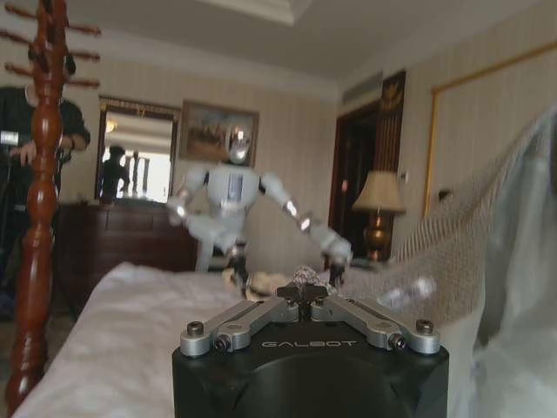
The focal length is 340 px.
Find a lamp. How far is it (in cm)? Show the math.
Position in the image: (379, 196)
Opposite edges: (365, 238), (395, 173)
Apparent size = √((395 − 365)² + (238 − 173)²) = 72 px
True size ≈ 58.1 cm
Depth = focal length × true size / apparent size = 340 × 58.1 / 72 = 274.4 cm
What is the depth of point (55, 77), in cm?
107.7
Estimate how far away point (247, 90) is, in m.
3.74
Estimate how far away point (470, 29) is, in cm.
238.3
